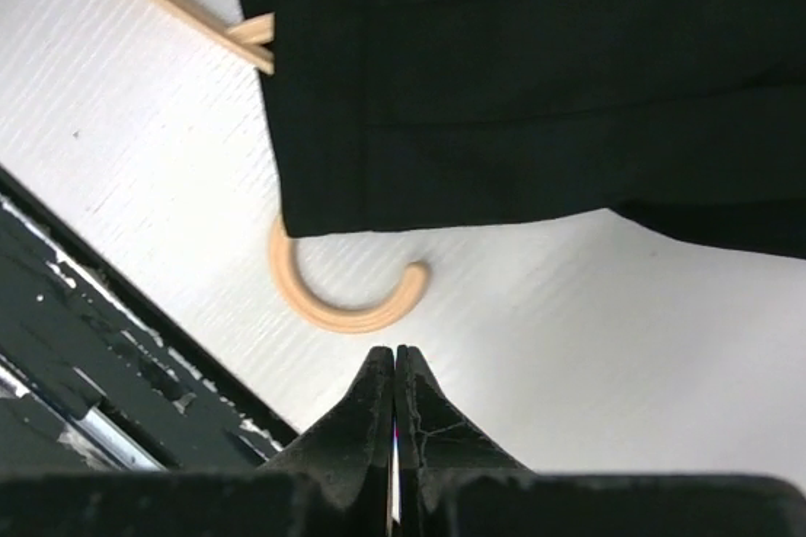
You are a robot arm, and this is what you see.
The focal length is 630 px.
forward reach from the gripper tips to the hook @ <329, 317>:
7 centimeters.
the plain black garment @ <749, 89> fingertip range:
17 centimeters.
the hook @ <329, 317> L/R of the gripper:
Left.
